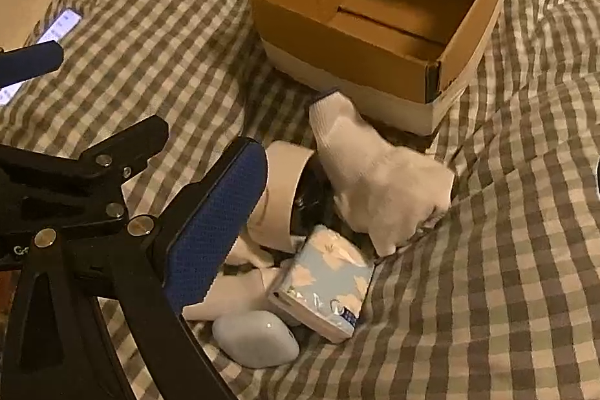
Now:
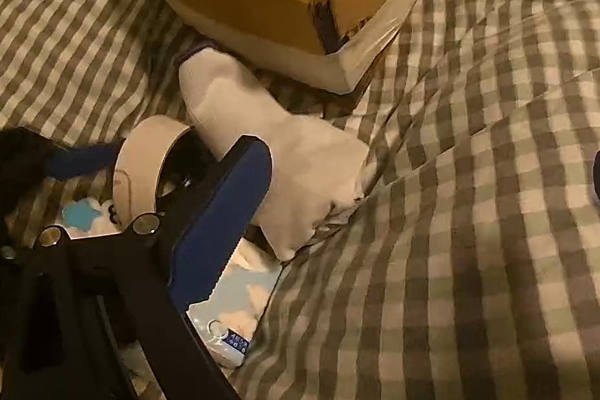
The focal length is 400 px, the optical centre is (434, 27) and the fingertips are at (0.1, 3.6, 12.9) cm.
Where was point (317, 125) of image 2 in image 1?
[416, 154]
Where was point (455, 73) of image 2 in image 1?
[508, 123]
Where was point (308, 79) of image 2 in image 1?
[398, 122]
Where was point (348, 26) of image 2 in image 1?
[443, 85]
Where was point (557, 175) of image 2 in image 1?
[591, 181]
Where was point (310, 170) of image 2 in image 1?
[417, 183]
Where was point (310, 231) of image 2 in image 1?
[414, 230]
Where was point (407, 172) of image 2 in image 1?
[479, 189]
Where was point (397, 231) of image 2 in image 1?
[481, 223]
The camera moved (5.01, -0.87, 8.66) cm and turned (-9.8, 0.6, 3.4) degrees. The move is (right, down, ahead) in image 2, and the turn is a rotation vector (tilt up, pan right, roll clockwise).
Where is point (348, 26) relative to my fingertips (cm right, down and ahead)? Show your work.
In image 1: (443, 85)
Lens distortion: small
With the camera's turn undone = (443, 85) rotated by (9.8, -0.6, -3.4) degrees = (440, 16)
Parallax in x = 440 - 348 = 92 px
Pixels from centre = 440 - 434 = 6 px
Depth = (focal length * move right - pixels from centre * move ahead) / parallax = (400 * 5.01 - 6 * 8.66) / 92 = (2004 - 51.96) / 92 = 1952.04 / 92 = 21.2 cm
Right of the camera = (x - centre x) * depth / focal length = (348 - 434) * 21.2 / 400 = -4.6 cm
Down from the camera = (y - centre y) * depth / focal length = (26 - 27) * 21.2 / 400 = -0.1 cm
Offset = (right, down, depth) - fingertips = (-4.6, -0.1, 21.2) - (0.1, 3.6, 12.9) = (-4.7, -3.7, 8.3) cm
Would closing now pinch that exact spot? no
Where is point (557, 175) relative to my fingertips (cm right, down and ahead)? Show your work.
In image 1: (591, 181)
Lens distortion: too large to triangulate
Depth by eye: about 14.7 cm
Right of the camera: about 4.9 cm
Down from the camera: about 5.9 cm
Offset = (right, down, depth) - fingertips = (4.9, 5.9, 14.7) - (0.1, 3.6, 12.9) = (4.8, 2.3, 1.8) cm
Would closing now pinch that exact spot? no
